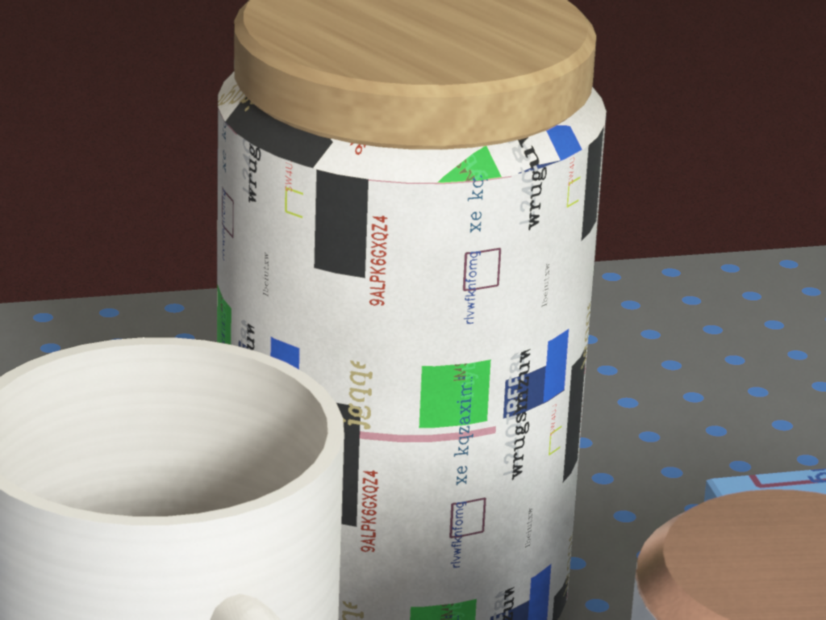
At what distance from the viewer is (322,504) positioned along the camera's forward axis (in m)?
0.48

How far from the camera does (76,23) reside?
2887 millimetres

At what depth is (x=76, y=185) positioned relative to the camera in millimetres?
2501

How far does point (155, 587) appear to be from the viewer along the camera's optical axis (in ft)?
1.52

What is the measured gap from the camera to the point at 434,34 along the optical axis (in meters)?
0.57

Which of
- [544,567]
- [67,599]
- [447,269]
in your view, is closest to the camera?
[67,599]

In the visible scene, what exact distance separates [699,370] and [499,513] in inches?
7.16

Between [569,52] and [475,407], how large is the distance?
8.1cm

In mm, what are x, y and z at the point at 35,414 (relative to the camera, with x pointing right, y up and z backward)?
(-75, -21, -512)

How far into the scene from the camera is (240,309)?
58.5 cm

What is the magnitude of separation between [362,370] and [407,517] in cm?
3.9

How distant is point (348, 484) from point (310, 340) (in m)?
0.04

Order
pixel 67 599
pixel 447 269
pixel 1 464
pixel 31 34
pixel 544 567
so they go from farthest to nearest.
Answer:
pixel 31 34
pixel 544 567
pixel 447 269
pixel 1 464
pixel 67 599

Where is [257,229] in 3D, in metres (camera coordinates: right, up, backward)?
(-0.034, 0.018, -0.570)

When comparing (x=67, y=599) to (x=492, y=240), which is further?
(x=492, y=240)

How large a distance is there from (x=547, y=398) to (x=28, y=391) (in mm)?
133

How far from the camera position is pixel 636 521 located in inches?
26.91

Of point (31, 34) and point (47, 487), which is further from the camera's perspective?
point (31, 34)

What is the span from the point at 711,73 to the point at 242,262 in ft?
7.52

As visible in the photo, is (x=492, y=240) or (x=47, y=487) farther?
(x=492, y=240)

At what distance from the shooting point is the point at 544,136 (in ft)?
1.84

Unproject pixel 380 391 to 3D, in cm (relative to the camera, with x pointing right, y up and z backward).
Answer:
(-0.7, -1.8, -57.1)

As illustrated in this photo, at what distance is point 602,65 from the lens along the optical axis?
2.84 metres
